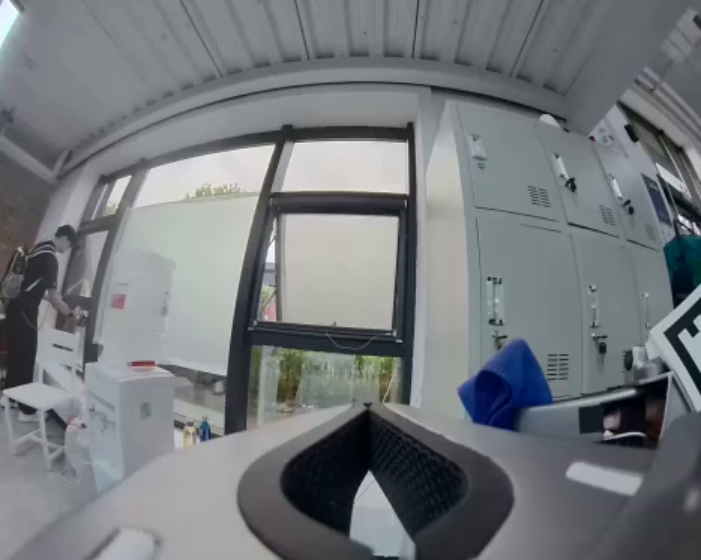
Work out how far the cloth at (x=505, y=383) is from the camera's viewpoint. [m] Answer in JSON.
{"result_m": 0.14}
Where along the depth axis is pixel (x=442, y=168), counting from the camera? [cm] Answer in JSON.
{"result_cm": 73}
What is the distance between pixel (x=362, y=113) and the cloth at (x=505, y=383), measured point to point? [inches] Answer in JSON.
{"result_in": 74}
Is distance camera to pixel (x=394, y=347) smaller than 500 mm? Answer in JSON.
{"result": false}
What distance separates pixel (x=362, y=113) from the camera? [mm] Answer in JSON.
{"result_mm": 1479}
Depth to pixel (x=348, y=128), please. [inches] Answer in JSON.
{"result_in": 63}
